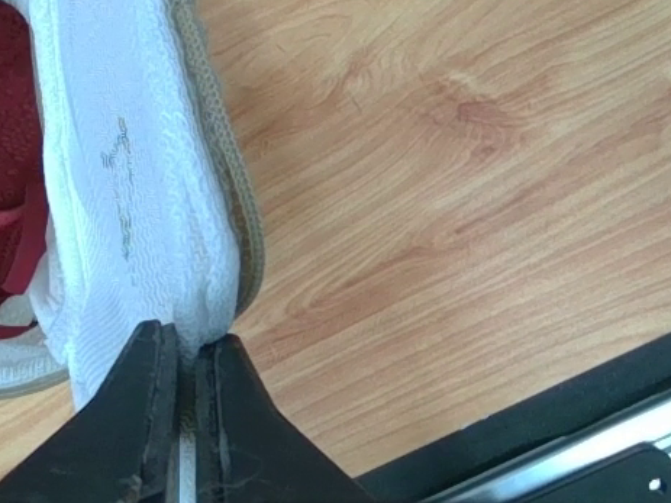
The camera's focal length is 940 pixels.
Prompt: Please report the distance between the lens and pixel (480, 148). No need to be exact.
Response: 40 cm

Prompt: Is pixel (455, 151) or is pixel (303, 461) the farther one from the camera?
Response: Pixel (455, 151)

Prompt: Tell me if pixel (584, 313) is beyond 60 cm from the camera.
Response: No

